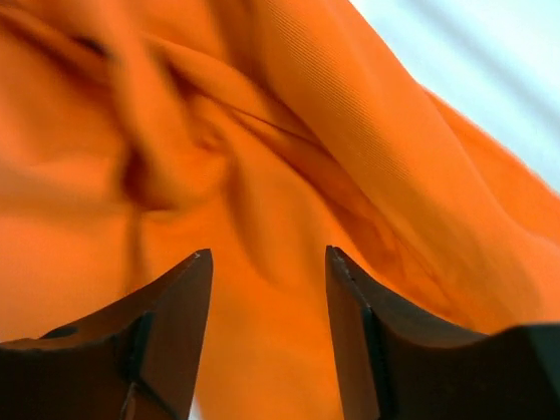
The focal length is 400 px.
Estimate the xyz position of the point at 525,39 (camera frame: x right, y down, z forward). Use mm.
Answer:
(200, -139, 318)

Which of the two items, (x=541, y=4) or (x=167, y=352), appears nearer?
(x=167, y=352)

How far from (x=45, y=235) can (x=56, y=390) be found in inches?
8.40

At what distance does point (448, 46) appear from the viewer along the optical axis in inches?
12.03

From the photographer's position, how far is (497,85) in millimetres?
307

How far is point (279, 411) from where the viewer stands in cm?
23.4

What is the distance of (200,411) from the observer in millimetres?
236

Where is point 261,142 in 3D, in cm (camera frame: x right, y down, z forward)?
(-1.2, -4.2, 24.7)

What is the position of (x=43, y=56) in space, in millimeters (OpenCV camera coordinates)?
(-143, -93, 237)

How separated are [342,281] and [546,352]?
7.9 centimetres

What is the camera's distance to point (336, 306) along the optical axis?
0.120 metres

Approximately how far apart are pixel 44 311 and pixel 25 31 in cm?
16.6

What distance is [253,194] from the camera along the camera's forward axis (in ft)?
0.795

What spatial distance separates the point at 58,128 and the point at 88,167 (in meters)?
0.031

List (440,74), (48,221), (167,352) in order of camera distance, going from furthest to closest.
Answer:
(440,74) → (48,221) → (167,352)

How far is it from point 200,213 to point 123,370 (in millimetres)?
179

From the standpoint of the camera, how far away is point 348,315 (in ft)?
0.319

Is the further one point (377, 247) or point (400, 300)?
point (377, 247)

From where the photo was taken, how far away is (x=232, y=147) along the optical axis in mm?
244

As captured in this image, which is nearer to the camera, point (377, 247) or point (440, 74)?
point (377, 247)

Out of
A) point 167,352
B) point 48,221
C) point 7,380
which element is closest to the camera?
point 7,380

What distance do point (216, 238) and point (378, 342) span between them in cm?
18.3

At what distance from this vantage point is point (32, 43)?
0.236 meters
